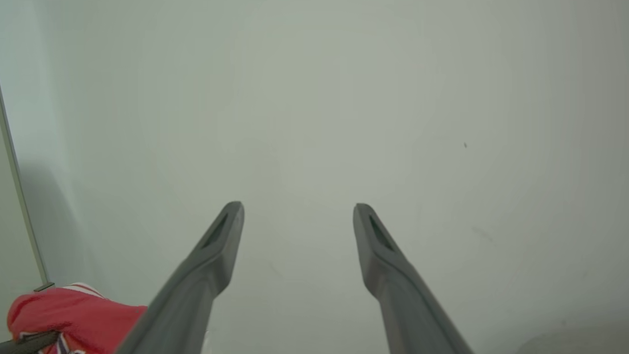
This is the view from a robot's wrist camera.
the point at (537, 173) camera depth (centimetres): 46.4
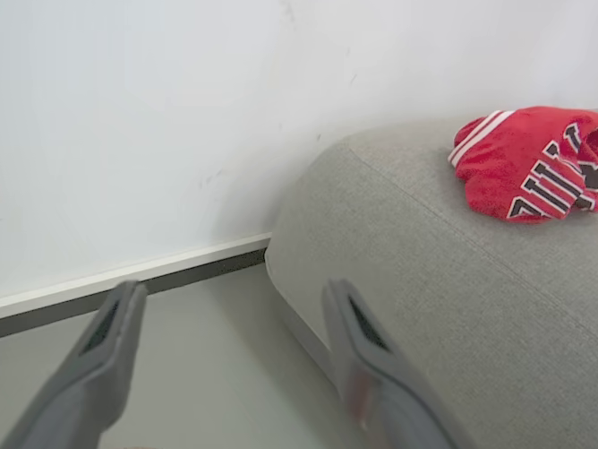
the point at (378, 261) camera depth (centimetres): 49.6
